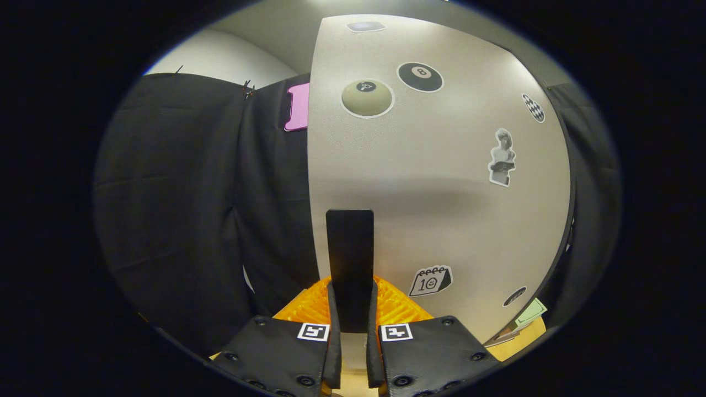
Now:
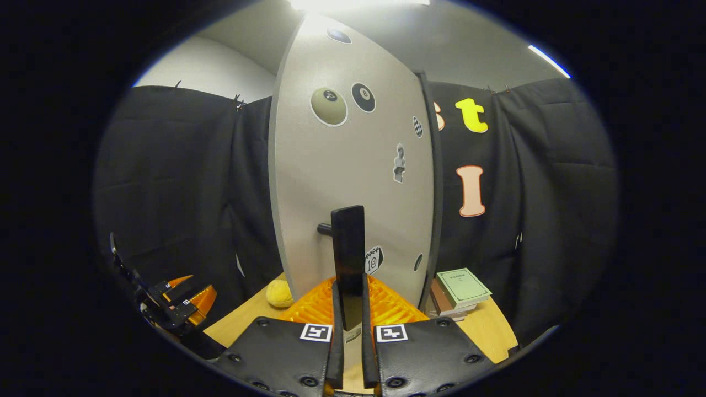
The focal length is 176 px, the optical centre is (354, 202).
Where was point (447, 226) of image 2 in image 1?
hidden
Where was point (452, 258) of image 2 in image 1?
hidden
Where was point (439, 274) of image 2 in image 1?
hidden
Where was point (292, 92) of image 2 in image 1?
moved
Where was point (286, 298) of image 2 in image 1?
hidden
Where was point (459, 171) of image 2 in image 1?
hidden
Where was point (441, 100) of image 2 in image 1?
hidden
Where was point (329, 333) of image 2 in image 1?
on the gripper
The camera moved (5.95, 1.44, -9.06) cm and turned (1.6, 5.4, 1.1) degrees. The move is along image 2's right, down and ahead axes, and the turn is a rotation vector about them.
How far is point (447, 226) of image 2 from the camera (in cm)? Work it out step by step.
In image 1: hidden, so can't triangulate
Depth by eye ≈ 83.6 cm
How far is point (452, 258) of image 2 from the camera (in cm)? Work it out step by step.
In image 1: hidden, so can't triangulate
Depth by eye ≈ 84.5 cm
